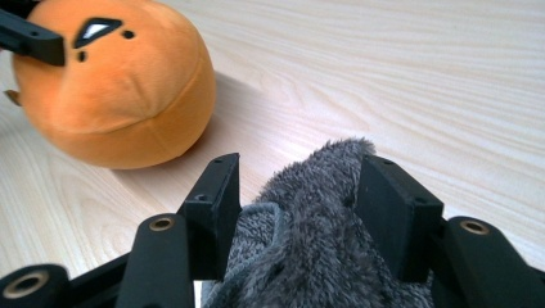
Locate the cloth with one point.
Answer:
(314, 211)

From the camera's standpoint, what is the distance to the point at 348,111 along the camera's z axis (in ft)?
0.671

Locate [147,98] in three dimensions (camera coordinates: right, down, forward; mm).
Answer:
(-69, -32, 155)

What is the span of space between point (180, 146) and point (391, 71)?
0.171m

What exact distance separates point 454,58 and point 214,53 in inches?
8.74

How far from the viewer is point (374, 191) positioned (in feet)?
0.302

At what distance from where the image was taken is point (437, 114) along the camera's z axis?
186 millimetres

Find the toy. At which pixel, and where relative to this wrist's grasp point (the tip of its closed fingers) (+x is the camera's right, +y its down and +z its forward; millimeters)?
(122, 84), offset (-89, -47, 38)

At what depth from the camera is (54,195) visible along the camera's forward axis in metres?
0.214

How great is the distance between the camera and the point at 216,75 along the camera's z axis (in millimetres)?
270

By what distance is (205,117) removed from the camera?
18.9 cm

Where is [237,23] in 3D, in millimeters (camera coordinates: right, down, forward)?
(-40, -155, 328)

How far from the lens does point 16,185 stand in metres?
0.232

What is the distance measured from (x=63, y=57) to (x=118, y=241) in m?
0.114

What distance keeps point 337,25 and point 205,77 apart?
0.170 metres

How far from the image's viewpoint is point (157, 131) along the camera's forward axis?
0.167 m

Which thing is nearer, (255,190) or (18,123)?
(255,190)

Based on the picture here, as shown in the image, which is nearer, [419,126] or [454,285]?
[454,285]

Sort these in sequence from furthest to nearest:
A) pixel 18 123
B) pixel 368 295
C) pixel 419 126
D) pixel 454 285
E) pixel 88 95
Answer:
pixel 18 123 > pixel 419 126 > pixel 88 95 > pixel 368 295 > pixel 454 285
